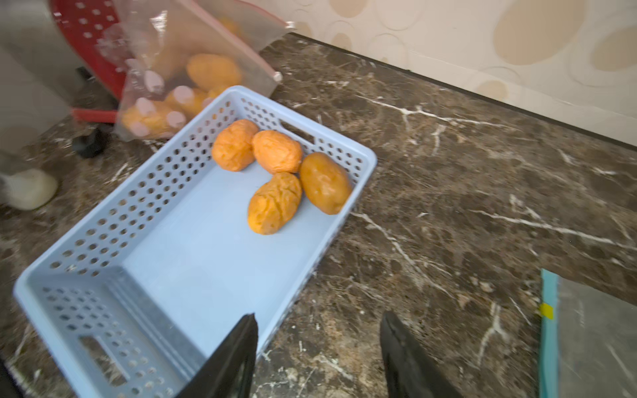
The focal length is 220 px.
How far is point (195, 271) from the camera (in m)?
0.306
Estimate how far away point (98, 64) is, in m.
0.328
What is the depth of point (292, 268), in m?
0.298
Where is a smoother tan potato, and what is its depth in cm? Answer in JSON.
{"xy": [233, 155], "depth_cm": 33.6}
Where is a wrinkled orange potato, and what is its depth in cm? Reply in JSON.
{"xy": [273, 206], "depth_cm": 28.8}
